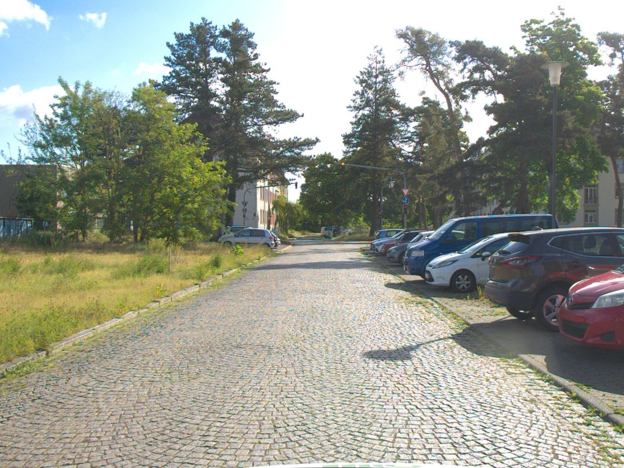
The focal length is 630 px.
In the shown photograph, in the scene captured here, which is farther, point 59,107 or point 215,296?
point 59,107

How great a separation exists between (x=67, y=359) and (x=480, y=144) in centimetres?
3939

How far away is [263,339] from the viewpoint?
8658mm

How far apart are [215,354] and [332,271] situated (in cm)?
1455

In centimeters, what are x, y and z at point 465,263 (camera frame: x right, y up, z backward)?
(399, -73, -1625)

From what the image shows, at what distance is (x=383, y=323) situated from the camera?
10.3 m

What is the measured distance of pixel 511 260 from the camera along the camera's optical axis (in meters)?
10.1

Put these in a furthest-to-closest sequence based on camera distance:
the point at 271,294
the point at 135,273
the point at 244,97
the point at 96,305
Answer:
the point at 244,97, the point at 135,273, the point at 271,294, the point at 96,305

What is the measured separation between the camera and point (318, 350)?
799 cm

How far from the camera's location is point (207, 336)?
9.02m

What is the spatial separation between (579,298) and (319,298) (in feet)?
22.8

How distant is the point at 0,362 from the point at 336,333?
4286mm

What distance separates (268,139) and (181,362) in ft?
187

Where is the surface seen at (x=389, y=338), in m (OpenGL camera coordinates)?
(1.09, -1.40, -8.79)

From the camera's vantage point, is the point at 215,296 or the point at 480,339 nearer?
the point at 480,339

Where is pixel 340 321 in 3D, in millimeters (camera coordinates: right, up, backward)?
(478, -1372, -10408)

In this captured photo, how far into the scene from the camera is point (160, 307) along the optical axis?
43.0 feet

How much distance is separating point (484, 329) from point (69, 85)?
37383 millimetres

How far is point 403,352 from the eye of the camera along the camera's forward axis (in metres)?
7.81

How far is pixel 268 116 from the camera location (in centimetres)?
6174

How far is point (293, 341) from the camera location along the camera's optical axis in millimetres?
8607

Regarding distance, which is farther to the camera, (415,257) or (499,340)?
(415,257)

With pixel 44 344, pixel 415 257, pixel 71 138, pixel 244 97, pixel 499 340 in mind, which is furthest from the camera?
pixel 244 97
